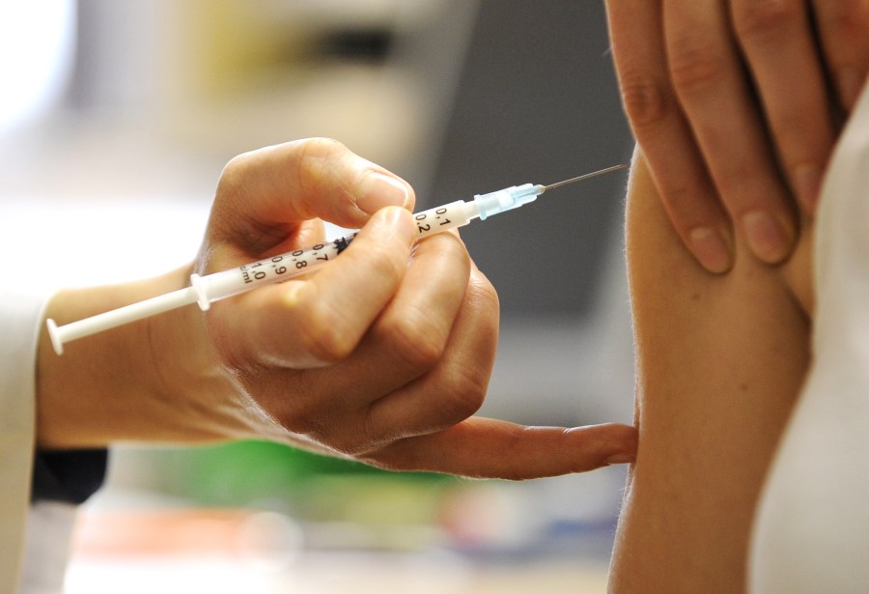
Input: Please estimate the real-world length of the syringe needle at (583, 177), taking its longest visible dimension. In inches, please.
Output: 1.0 inches.
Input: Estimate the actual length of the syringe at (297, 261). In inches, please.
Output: 6.3 inches.
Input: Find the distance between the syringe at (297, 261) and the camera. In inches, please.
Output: 13.5 inches.
